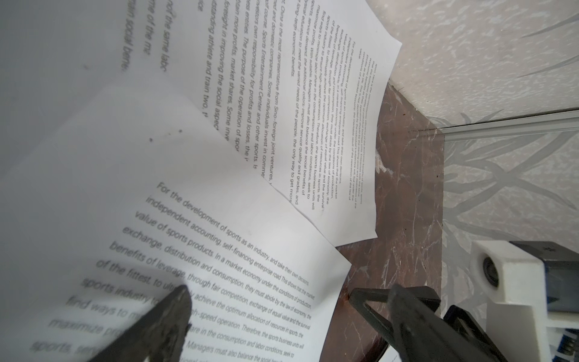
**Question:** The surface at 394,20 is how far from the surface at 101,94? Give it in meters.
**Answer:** approximately 0.258 m

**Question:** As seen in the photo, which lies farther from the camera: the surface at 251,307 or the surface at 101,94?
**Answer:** the surface at 251,307

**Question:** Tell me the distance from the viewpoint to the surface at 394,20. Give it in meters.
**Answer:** approximately 0.211 m

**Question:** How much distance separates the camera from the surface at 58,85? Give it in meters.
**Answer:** approximately 0.067 m

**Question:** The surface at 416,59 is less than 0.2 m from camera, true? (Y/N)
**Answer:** N

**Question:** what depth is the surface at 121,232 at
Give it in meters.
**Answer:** approximately 0.079 m

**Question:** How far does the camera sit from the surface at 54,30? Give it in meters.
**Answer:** approximately 0.067 m

